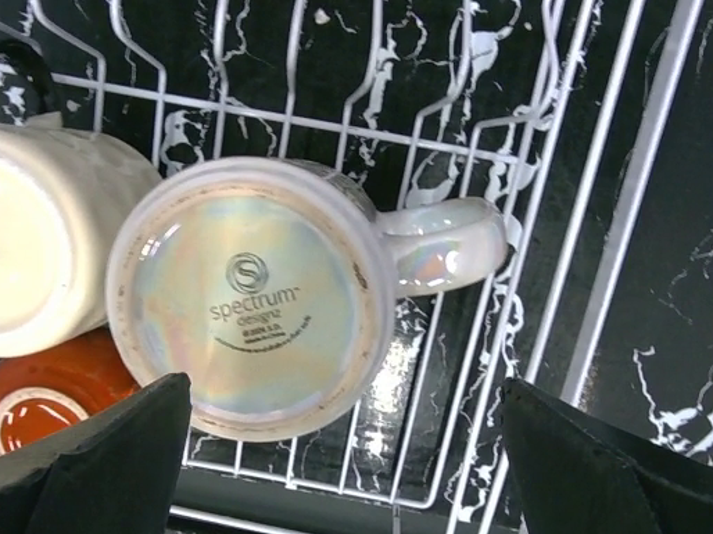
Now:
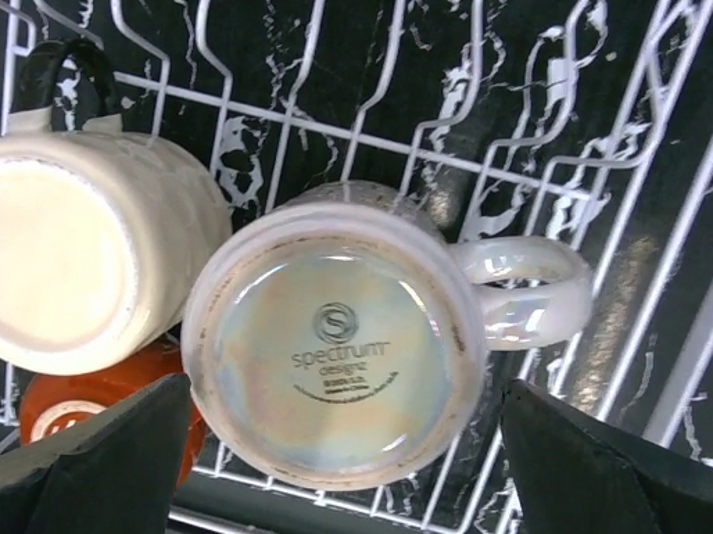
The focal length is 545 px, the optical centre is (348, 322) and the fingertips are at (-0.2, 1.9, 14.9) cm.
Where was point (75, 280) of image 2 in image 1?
[11, 262]
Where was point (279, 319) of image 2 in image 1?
[194, 273]
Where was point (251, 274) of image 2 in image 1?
[160, 229]
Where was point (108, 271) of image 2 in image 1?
[42, 251]
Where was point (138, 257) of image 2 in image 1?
[70, 235]
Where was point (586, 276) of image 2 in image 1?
[494, 221]
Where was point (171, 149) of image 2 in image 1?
[112, 142]
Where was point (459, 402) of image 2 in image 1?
[370, 340]
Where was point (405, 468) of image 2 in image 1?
[326, 409]
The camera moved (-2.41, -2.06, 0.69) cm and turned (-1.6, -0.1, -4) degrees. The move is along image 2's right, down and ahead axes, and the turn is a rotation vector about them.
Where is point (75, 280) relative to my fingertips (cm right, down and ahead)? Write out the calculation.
In image 1: (11, 262)
Lens distortion: small
With the camera's turn undone = (11, 262) rotated by (1.6, 0.1, 4) degrees = (16, 223)
Parallax in x = 16 - 75 = -59 px
Pixels from centre = 16 - 348 = -332 px
Depth = (focal length × move right - pixels from centre × move ahead) / parallax = (545 × (-2.41) - (-332) × 0.69) / (-59) = (-1313.45 - (-229.08)) / (-59) = -1084.37 / (-59) = 18.4 cm
Right of the camera = (x - centre x) × depth / focal length = (75 - 348) × 18.4 / 545 = -9.2 cm
Down from the camera = (y - centre y) × depth / focal length = (280 - 322) × 18.4 / 545 = -1.4 cm
From the fingertips = (right, down, depth) - fingertips = (-9.2, -1.4, 18.4) - (-0.2, 1.9, 14.9) = (-9.0, -3.3, 3.5) cm
Between the fingers? no
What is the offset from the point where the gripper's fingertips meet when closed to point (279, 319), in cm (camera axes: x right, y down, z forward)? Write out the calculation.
In image 1: (194, 273)
Lens distortion: small
With the camera's turn undone = (194, 273) rotated by (1.6, 0.1, 4) degrees = (199, 247)
Parallax in x = 199 - 279 = -80 px
Pixels from centre = 199 - 348 = -149 px
Depth = (focal length × move right - pixels from centre × move ahead) / parallax = (545 × (-2.41) - (-149) × 0.69) / (-80) = (-1313.45 - (-102.81)) / (-80) = -1210.64 / (-80) = 15.1 cm
Right of the camera = (x - centre x) × depth / focal length = (279 - 348) × 15.1 / 545 = -1.9 cm
Down from the camera = (y - centre y) × depth / focal length = (319 - 322) × 15.1 / 545 = -0.1 cm
From the fingertips = (right, down, depth) - fingertips = (-1.9, -0.1, 15.1) - (-0.2, 1.9, 14.9) = (-1.7, -2.0, 0.2) cm
Between the fingers? no
